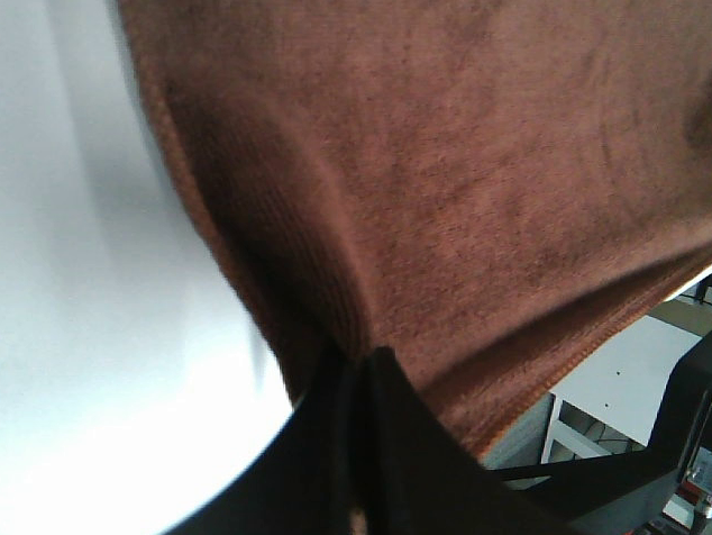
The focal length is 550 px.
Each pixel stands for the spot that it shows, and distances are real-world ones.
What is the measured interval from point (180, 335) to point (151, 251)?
0.025 metres

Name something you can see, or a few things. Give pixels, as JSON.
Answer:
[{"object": "towel", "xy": [446, 199]}]

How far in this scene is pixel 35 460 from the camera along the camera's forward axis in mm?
129

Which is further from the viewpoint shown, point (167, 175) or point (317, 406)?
point (167, 175)

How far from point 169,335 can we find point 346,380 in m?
0.058

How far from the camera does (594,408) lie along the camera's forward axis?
2.217 meters

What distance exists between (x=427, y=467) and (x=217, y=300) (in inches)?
3.27

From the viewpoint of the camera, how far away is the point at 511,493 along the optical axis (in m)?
0.070

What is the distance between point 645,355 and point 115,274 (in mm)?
2252

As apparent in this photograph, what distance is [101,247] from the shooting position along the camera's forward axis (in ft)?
0.389

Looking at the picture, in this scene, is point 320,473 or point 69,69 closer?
point 320,473

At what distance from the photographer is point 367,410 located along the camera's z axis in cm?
9.8

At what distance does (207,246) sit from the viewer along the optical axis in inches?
5.23

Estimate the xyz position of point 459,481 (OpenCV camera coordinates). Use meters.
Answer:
(0.013, 0.027, 0.072)

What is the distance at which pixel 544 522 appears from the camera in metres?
0.063

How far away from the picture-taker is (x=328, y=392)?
96 mm

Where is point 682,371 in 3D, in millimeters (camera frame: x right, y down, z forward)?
(268, 85, 465)
